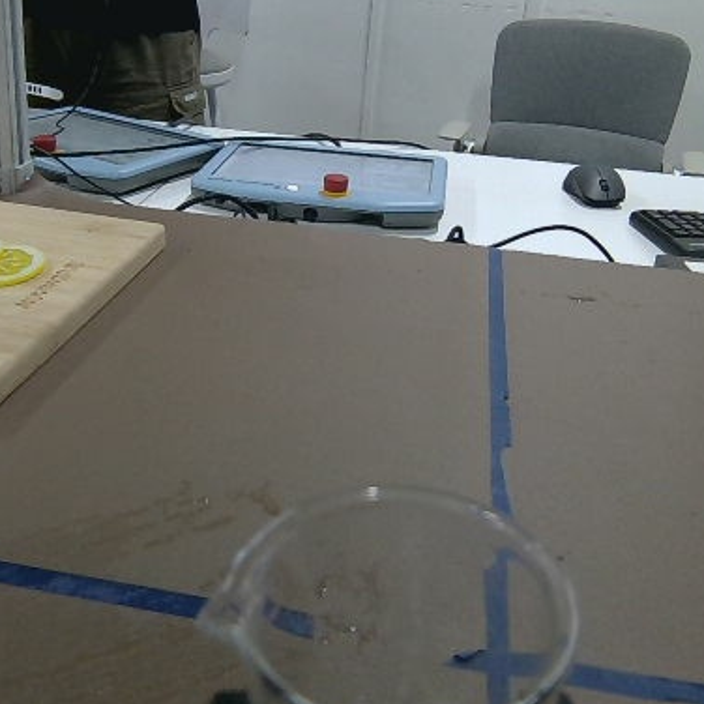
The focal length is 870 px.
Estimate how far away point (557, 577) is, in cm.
32.4
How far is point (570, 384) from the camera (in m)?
0.468
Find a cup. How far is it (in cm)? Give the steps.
Location: (377, 601)
Edges: (206, 602), (573, 602)
Span in pixels = 573 - 206 = 367 px
Real span ~ 13.0 cm
Depth = focal length * real span / span in pixels = 870 * 13.0 / 367 = 30.8 cm
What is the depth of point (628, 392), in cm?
46.4
